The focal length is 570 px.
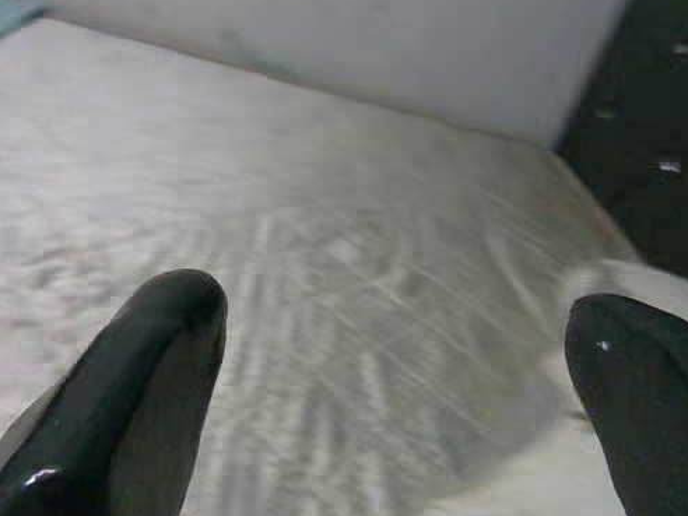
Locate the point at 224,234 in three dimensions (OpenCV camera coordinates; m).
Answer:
(-0.158, -0.031, 0.769)

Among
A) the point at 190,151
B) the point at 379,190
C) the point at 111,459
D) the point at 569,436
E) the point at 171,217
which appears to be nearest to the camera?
the point at 111,459

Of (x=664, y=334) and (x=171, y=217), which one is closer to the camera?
(x=664, y=334)

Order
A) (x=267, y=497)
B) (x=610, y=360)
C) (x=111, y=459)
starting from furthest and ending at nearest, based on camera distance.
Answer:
(x=267, y=497) > (x=610, y=360) > (x=111, y=459)

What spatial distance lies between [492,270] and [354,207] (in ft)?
0.793

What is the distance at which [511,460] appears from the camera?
1.445ft

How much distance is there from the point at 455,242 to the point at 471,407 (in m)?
0.358

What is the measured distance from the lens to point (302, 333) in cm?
65.2

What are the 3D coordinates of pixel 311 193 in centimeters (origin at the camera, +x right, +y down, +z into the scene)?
(-5.1, -10.3, 92.6)

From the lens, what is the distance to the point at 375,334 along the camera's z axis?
0.685m

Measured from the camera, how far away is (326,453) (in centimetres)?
52.6

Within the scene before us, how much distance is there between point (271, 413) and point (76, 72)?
815mm

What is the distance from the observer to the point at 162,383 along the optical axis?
0.241ft

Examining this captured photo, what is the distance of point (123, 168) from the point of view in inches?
32.94

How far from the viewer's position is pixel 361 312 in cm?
71.4

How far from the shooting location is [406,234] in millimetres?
905

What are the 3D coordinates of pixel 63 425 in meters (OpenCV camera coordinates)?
(-0.030, 0.018, 0.061)

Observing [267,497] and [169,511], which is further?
[267,497]

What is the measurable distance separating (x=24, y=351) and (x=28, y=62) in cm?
71.3

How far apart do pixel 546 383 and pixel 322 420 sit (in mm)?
217

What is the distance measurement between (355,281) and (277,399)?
24.3 cm

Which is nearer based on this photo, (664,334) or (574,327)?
(664,334)

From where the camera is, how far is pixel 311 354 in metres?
0.628
